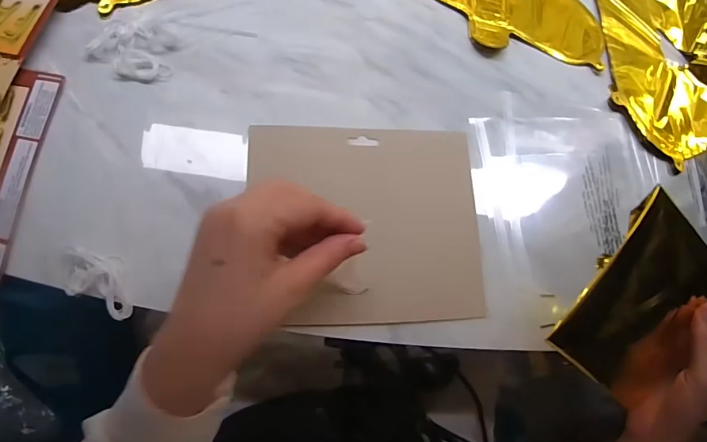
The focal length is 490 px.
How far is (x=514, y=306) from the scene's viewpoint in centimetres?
39.8

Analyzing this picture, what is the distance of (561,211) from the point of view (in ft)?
1.395

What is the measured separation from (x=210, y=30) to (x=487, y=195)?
0.982ft

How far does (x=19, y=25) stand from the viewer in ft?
1.227

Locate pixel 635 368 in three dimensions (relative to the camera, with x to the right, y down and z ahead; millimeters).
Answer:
(218, 120, 323)

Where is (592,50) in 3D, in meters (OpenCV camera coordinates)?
(0.273, -0.189, 0.482)

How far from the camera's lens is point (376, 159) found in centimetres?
41.2

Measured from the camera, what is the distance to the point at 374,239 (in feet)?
1.284

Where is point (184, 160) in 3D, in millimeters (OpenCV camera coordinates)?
(-140, -49, 386)

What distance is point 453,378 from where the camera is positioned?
0.527 m

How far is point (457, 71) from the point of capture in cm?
44.7

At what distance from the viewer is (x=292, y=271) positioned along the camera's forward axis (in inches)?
10.69

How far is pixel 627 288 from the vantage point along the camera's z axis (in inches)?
11.53
